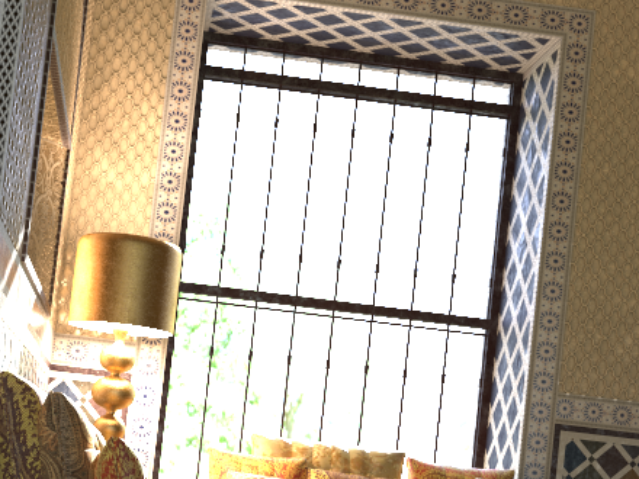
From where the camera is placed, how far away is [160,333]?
918 cm

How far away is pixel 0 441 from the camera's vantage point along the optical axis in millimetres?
5189

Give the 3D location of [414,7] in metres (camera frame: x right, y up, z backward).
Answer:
(0.72, 1.78, -10.46)

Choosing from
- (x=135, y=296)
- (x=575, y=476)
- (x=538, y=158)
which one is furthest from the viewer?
(x=538, y=158)

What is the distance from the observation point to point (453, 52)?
1118 centimetres

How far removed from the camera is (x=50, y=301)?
853 centimetres

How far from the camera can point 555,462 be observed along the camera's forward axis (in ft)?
32.9

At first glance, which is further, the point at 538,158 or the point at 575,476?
the point at 538,158

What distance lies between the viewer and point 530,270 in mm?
10459

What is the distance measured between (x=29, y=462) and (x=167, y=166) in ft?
16.3

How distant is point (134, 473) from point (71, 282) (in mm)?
4718

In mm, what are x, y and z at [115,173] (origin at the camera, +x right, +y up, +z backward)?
(-1561, 504, -9873)

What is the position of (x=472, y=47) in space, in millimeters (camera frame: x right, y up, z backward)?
(1237, 1552, -11002)

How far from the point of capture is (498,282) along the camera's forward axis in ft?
36.7

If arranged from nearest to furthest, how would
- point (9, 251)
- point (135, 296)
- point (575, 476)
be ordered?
1. point (9, 251)
2. point (135, 296)
3. point (575, 476)

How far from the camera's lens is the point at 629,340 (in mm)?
10286

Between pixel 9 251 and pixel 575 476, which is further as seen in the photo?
pixel 575 476

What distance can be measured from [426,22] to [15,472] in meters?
6.34

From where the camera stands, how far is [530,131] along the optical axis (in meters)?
11.1

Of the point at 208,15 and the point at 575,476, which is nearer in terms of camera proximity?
the point at 575,476

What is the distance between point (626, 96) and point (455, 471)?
3277 mm

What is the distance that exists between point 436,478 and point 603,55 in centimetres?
361

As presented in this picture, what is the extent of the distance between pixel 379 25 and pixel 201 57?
1547 millimetres
